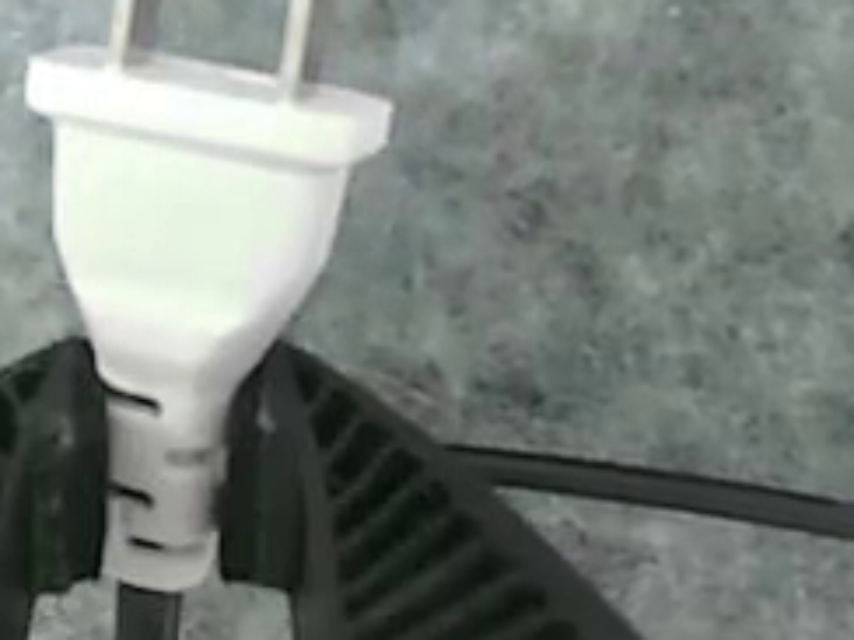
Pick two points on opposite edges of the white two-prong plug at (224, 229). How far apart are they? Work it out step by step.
Actual span ≈ 2.1 cm
Endpoints: (53, 160), (319, 268)
Apparent span = √((319 - 53)² + (268 - 160)²) = 287 px
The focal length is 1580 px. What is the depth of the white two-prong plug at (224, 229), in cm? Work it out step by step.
Depth = focal length · actual span / apparent span = 1580 · 2.1 / 287 = 11.6 cm
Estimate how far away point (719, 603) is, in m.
0.15
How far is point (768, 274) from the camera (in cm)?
14.4
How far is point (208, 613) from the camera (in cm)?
14.6
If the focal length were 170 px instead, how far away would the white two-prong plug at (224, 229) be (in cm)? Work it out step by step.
Depth = focal length · actual span / apparent span = 170 · 2.1 / 287 = 1.2 cm
